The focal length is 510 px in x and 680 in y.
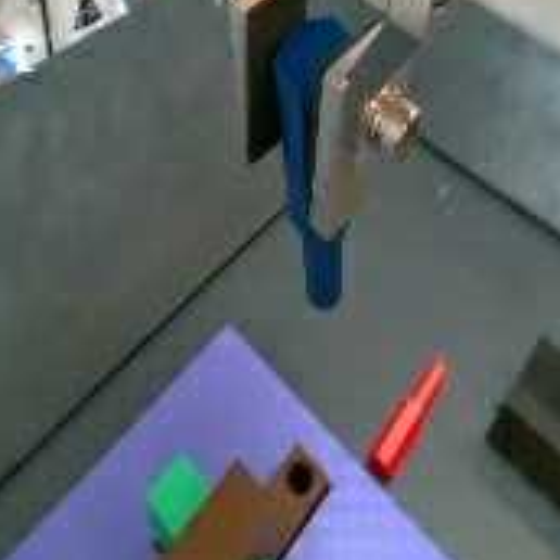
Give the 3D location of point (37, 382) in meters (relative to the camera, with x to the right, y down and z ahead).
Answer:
(-0.203, 0.064, 0.420)

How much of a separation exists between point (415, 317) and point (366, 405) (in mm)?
97

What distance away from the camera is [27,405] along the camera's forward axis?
416 mm

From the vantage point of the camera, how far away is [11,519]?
1.296ft

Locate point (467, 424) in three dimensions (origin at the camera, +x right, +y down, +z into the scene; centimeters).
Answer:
(16.7, 9.7, 45.8)

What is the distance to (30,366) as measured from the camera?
1.370ft

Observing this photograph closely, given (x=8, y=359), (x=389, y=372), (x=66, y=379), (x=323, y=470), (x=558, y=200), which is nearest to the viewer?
(x=323, y=470)

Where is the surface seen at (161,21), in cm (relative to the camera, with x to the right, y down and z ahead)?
(-11.5, -18.8, 48.7)

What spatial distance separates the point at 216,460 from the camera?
371 millimetres

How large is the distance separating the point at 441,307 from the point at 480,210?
132 millimetres

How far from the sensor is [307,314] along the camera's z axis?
1.677ft

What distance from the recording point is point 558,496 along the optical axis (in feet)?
1.368

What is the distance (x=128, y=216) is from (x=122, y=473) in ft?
0.606

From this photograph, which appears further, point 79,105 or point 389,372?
point 389,372

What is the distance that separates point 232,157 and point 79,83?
0.529 ft

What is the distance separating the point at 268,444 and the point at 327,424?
0.086 meters

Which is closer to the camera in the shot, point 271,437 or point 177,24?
point 271,437

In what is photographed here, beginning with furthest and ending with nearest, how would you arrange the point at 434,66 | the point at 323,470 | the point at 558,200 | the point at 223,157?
the point at 434,66, the point at 558,200, the point at 223,157, the point at 323,470

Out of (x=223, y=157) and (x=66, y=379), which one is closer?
(x=66, y=379)

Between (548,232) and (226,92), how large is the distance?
1.254ft

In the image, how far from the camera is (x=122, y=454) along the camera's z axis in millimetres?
369

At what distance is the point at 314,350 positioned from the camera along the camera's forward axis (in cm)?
49.0

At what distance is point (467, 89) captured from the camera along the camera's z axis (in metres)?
0.631
